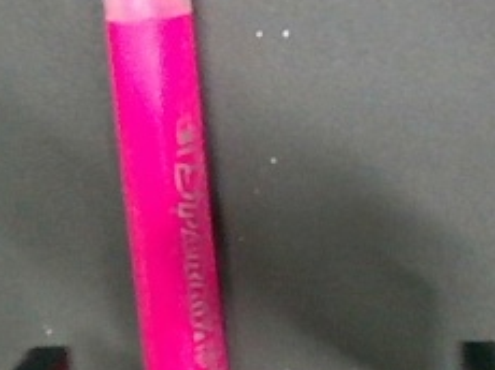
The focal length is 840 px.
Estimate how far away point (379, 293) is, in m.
0.162
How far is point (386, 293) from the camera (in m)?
0.162
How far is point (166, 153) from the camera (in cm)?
14.8
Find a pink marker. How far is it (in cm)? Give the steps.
Pixel: (158, 196)
Opposite edges: (120, 162), (207, 153)
Size in pixels = sqrt((207 - 120)^2 + (162 - 153)^2) = 87 px
Actual size ≈ 1.6 cm
Depth = focal length * actual size / size in pixels = 840 * 1.6 / 87 = 15.4 cm
